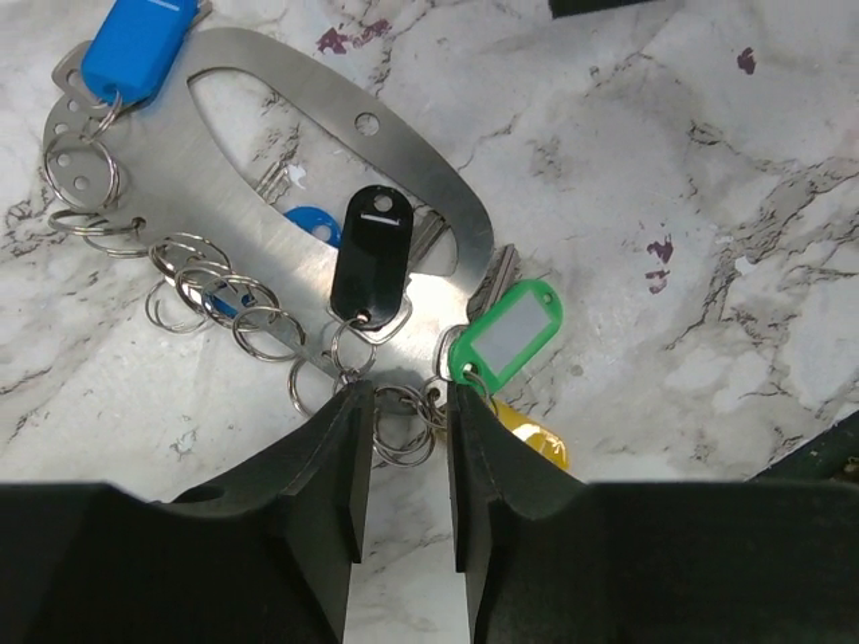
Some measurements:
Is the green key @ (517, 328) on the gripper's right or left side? Right
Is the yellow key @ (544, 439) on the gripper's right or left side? Right
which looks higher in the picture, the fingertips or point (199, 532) The fingertips
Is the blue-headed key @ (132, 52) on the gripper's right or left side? Left
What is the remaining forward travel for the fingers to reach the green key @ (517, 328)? 33 millimeters
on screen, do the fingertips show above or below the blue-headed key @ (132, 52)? Below
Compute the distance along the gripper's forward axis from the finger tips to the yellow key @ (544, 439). 6 millimeters
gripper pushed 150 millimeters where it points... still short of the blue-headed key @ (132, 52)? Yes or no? No
